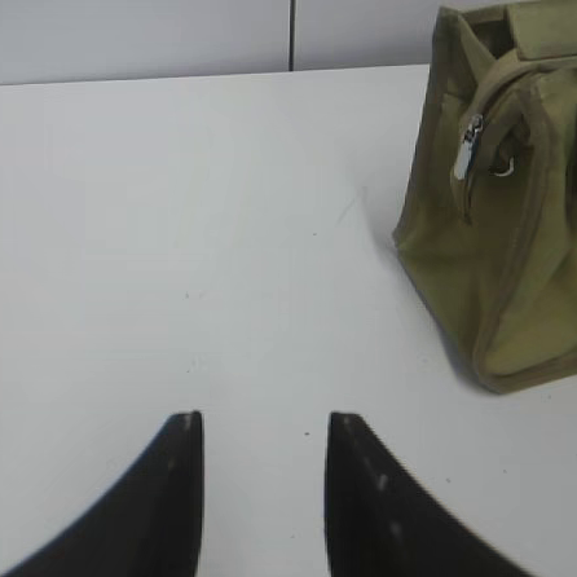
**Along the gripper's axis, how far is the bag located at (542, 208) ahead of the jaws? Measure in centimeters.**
22.3cm

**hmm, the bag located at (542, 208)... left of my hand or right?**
right

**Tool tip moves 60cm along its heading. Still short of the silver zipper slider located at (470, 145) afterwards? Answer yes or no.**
no

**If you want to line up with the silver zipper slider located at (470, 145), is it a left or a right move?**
right

